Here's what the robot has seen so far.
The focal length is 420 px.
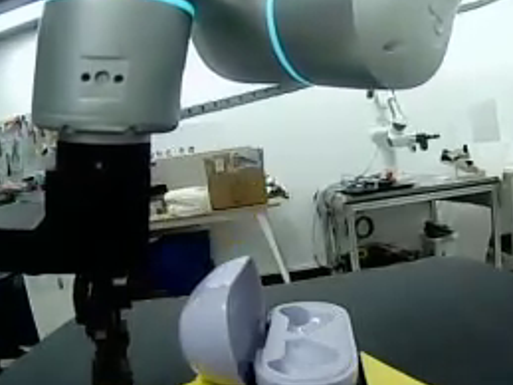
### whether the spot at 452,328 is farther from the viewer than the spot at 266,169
No

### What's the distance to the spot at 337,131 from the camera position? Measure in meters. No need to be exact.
Maybe 3.1 metres.

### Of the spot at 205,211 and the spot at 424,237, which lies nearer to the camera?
That would be the spot at 205,211.

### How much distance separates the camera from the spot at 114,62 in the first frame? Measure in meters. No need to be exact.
The spot at 114,62 in the first frame sits about 0.2 metres away.

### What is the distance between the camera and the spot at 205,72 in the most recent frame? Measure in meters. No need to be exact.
The depth is 3.1 metres.

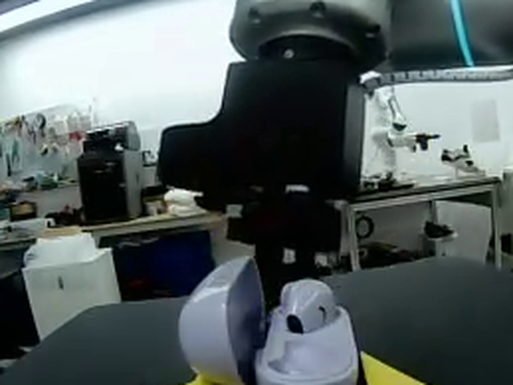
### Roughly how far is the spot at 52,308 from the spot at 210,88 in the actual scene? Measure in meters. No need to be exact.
Roughly 1.9 metres.

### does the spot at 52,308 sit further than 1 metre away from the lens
Yes

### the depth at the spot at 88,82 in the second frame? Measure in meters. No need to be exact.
3.2 metres or so.

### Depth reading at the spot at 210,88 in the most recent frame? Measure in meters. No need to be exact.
I'd estimate 3.1 metres.

